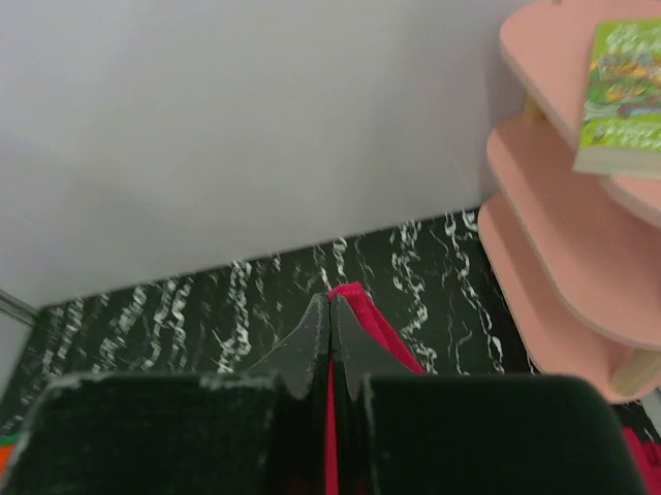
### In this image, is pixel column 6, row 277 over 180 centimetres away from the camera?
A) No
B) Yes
A

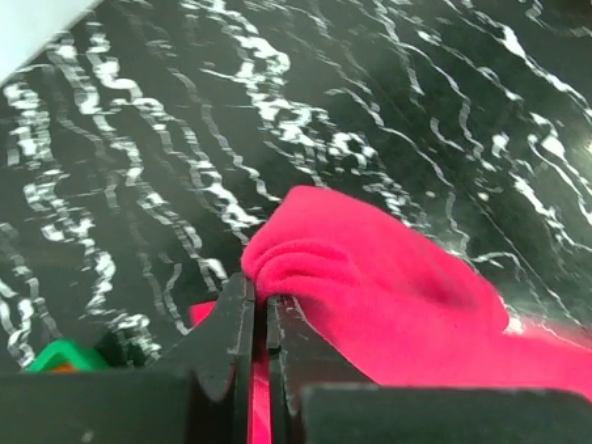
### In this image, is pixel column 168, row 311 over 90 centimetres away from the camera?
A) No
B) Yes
A

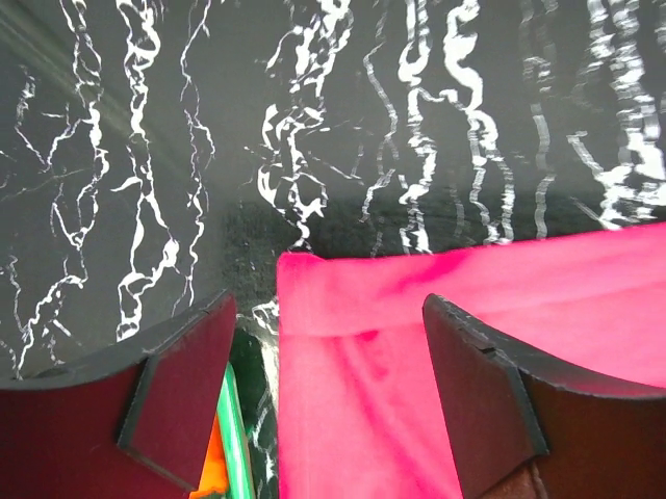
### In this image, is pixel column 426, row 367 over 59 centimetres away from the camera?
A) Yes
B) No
B

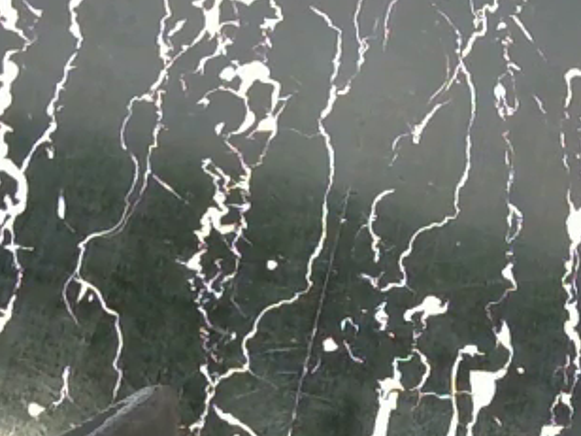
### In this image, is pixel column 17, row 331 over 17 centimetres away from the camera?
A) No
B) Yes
B

